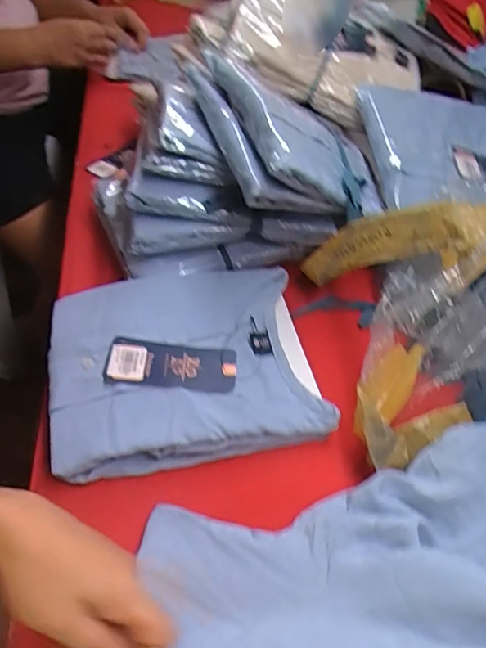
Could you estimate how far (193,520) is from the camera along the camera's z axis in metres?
0.414

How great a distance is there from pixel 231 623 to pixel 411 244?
0.351 m

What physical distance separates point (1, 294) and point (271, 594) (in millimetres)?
1159

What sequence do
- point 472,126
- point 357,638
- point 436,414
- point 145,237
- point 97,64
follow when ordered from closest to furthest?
point 357,638 → point 436,414 → point 145,237 → point 472,126 → point 97,64

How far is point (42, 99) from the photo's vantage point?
3.399 feet

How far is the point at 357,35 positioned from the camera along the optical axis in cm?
66.8

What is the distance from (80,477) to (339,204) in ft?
1.208

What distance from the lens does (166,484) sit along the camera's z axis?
459 mm

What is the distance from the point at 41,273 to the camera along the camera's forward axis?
1.192 m

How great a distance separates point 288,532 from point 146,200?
35.1 centimetres

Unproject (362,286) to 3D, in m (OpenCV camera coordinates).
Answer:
(0.141, -0.044, 0.615)

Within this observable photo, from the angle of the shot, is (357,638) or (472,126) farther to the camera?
(472,126)

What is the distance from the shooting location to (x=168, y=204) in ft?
1.798

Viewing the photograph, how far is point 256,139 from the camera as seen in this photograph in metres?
0.493

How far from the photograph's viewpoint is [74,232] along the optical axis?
712 mm

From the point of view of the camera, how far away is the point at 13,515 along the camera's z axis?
0.985 ft

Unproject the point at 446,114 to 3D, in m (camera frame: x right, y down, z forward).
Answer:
(0.271, -0.280, 0.694)

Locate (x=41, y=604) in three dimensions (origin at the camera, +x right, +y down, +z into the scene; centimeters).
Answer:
(-10.8, 15.0, 27.9)

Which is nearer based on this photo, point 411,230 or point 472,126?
point 411,230

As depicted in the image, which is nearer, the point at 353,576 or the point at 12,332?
the point at 353,576

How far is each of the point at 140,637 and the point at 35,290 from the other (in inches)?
43.08

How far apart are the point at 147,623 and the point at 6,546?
0.090 metres

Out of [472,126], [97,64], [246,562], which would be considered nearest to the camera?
[246,562]
